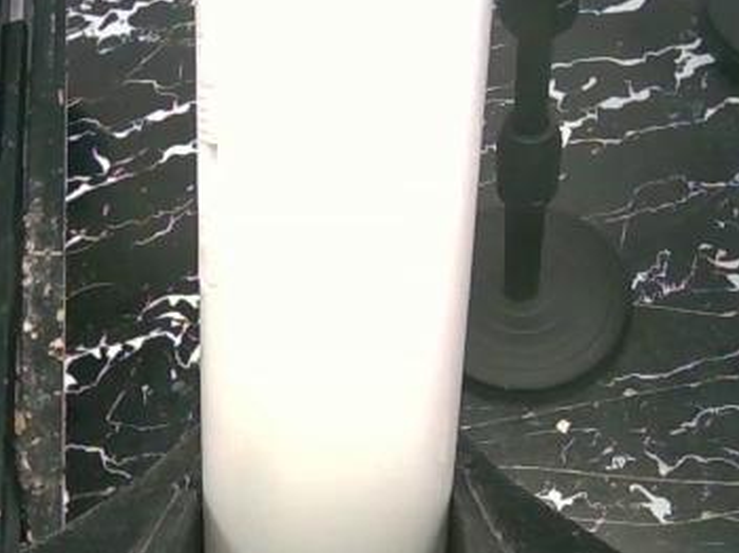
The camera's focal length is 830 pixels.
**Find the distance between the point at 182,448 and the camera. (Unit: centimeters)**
12.1 centimeters.

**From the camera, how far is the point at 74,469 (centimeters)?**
42.4 centimeters.

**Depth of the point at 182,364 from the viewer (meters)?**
0.446 meters.

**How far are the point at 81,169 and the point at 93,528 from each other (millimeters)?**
469 millimeters.

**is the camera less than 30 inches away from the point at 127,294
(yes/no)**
Yes.

